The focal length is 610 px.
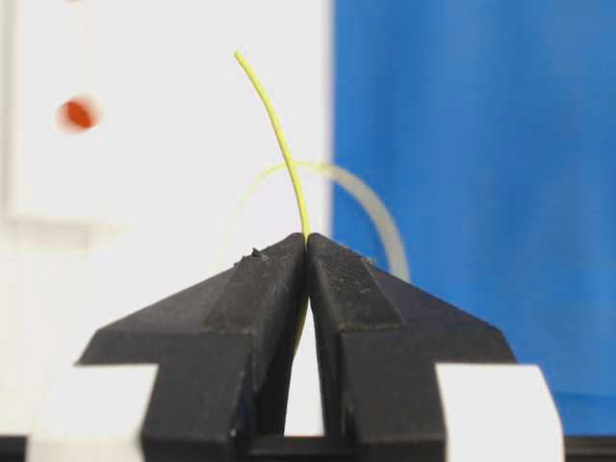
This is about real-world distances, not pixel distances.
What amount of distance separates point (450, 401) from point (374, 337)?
0.013 m

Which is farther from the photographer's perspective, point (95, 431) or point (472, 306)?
point (472, 306)

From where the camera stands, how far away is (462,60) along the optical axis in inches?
12.12

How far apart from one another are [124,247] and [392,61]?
6.40 inches

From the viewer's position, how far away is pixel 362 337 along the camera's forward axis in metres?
0.076

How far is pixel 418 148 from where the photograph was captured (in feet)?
1.032

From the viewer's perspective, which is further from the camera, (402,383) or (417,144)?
(417,144)

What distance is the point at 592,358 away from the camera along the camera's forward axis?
1.054 ft

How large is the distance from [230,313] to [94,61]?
22.3 cm

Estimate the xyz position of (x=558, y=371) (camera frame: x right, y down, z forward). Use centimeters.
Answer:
(13.7, 7.6, 32.0)

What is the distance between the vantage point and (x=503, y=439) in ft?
0.204

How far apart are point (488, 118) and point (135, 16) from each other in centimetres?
18.0

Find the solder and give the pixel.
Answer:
[280,144]

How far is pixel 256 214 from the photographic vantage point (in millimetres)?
304

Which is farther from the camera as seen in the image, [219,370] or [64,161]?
[64,161]

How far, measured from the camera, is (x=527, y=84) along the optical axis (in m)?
0.311

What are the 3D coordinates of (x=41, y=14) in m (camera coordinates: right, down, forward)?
(-0.114, -0.095, 0.273)

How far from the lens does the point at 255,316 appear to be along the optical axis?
0.083 m
